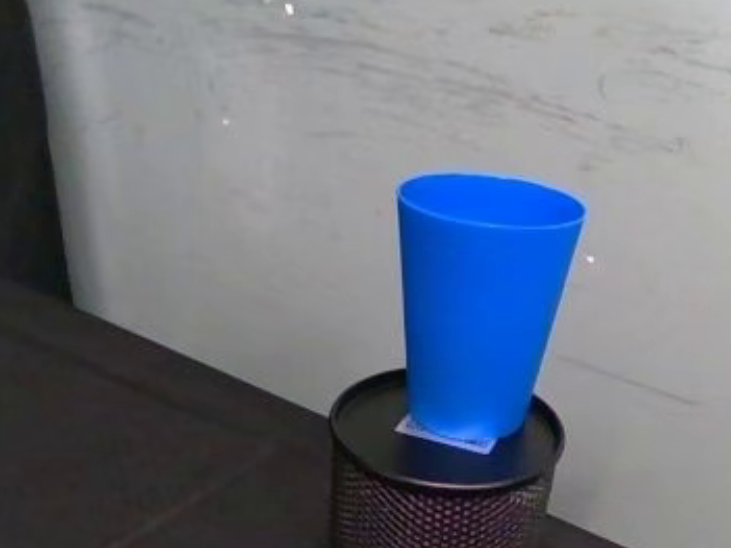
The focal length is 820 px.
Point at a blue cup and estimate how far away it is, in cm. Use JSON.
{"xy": [484, 303], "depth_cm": 25.8}
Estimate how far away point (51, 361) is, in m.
0.492
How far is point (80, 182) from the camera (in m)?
0.951
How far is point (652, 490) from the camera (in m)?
0.691
